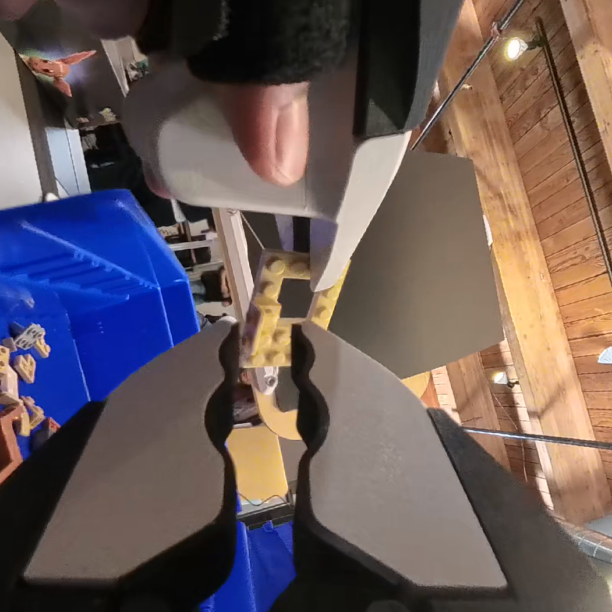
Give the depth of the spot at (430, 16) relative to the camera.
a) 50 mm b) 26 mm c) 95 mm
c
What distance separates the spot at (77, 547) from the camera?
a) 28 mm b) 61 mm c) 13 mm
b
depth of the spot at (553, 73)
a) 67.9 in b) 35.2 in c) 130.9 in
c
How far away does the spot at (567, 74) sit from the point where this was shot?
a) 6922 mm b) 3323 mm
b
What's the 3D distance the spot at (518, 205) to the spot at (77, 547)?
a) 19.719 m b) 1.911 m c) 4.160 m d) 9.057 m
c
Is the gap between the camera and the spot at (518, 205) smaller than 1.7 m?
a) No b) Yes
a
